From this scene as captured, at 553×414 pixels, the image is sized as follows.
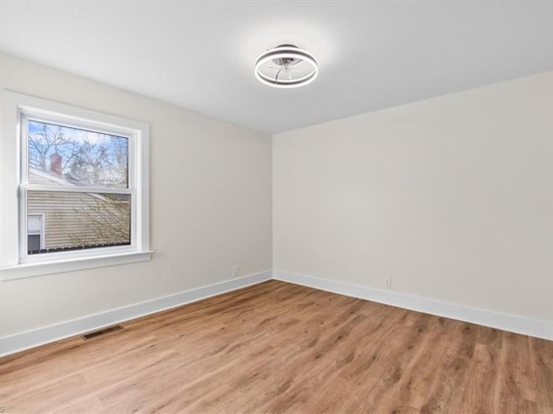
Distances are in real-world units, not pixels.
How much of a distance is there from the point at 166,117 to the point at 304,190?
232 cm

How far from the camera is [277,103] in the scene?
11.6 feet

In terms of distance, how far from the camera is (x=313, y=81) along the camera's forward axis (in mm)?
2899

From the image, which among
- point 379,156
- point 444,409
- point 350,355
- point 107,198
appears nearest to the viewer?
point 444,409

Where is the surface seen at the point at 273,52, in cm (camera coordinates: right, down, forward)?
(-3, -121, 220)

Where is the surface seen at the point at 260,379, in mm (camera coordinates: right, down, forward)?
(-120, 1277, 2071)

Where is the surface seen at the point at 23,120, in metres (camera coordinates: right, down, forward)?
(-2.33, -0.80, 2.55)

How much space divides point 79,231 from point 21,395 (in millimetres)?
1498

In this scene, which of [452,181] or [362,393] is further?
[452,181]

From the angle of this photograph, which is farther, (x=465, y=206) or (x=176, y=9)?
(x=465, y=206)

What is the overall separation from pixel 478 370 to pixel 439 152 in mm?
2249

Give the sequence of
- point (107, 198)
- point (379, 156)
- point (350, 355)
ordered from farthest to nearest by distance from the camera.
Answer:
point (379, 156) > point (107, 198) > point (350, 355)

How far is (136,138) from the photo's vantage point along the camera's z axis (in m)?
3.29

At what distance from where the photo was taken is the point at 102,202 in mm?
3086

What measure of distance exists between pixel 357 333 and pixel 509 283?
166cm

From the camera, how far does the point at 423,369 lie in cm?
221

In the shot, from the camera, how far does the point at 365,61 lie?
2515 mm

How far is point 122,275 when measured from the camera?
3.10 metres

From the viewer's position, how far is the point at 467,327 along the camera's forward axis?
2990mm

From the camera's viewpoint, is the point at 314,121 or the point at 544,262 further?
the point at 314,121

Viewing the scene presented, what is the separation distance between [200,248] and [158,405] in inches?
87.0

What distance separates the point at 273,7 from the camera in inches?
72.3

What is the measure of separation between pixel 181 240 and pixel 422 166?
317cm
